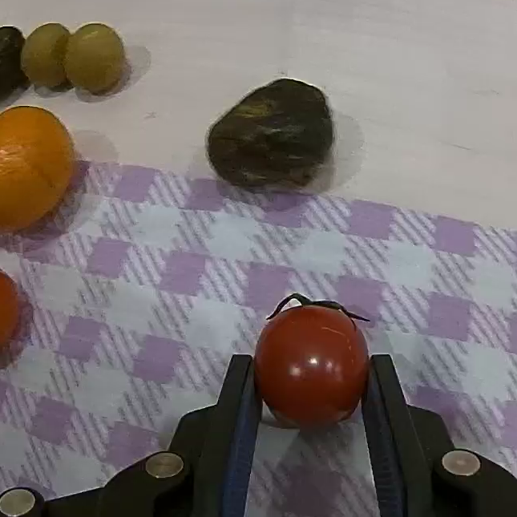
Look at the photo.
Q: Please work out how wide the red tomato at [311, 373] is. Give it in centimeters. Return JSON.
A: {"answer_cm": 2.6}
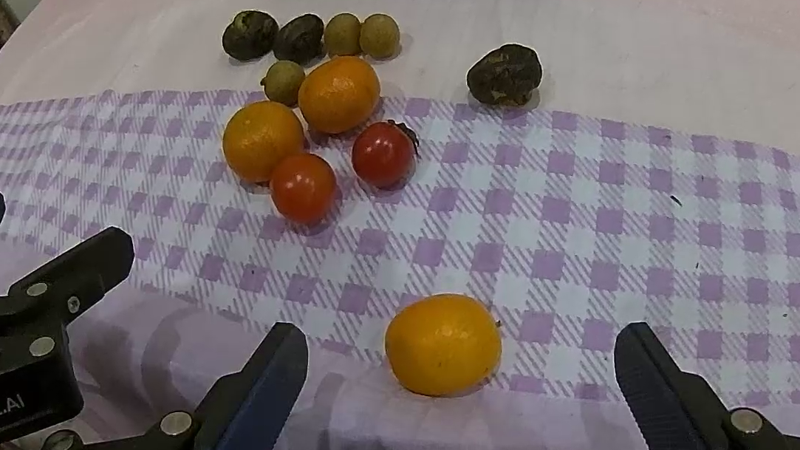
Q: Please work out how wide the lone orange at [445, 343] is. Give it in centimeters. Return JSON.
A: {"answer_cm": 4.2}
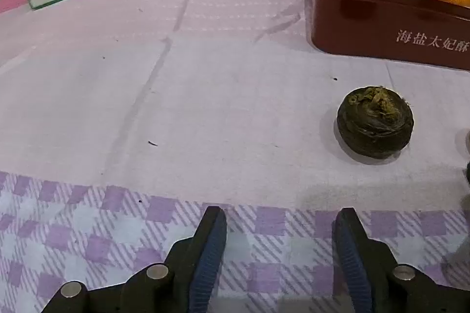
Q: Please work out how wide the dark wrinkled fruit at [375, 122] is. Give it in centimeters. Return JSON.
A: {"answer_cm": 3.7}
